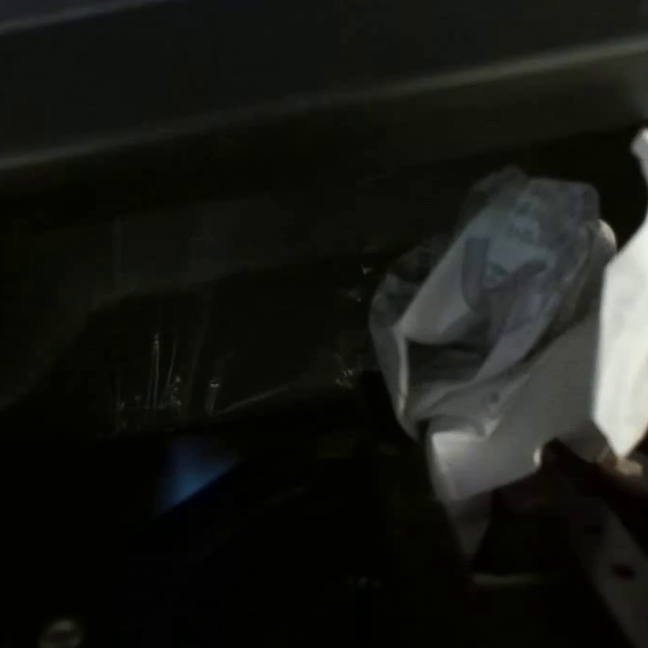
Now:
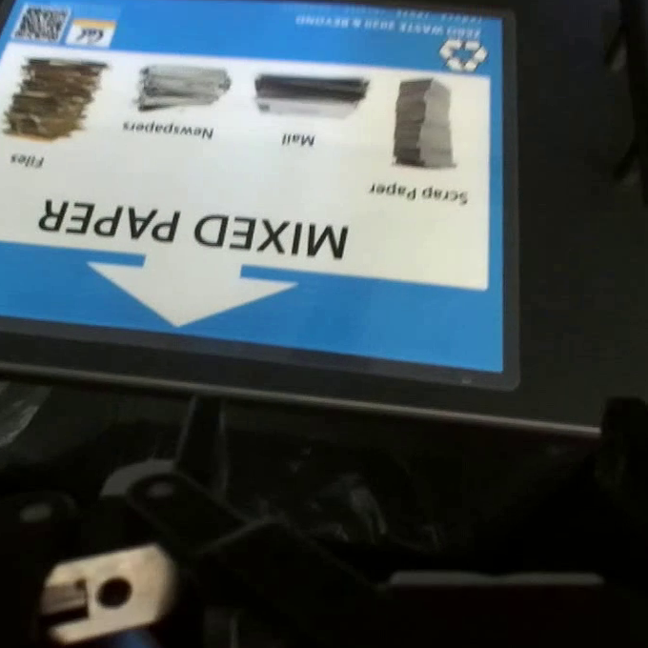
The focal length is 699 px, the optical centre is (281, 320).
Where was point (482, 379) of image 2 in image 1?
out of view
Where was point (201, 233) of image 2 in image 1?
out of view
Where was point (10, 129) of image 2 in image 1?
out of view
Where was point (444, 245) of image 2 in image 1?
out of view
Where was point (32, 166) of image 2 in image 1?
out of view
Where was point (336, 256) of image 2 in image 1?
out of view
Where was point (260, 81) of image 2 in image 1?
out of view
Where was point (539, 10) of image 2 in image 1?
out of view
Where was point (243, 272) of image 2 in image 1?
out of view
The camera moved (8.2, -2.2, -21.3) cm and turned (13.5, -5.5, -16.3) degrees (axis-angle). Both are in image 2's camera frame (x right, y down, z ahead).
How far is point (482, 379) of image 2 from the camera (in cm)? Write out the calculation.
Same point in image 1: out of view, so can't triangulate
Estimated depth ≈ 30.2 cm
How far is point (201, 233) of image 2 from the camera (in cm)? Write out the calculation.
Same point in image 1: out of view, so can't triangulate
Estimated depth ≈ 34.1 cm
